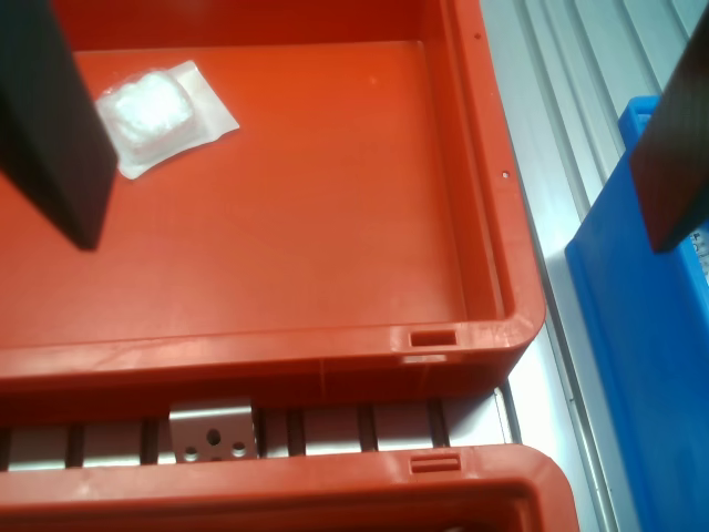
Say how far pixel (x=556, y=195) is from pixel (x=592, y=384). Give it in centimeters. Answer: 13.0
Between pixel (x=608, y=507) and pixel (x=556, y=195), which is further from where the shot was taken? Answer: pixel (x=556, y=195)
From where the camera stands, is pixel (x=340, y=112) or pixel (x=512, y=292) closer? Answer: pixel (x=512, y=292)
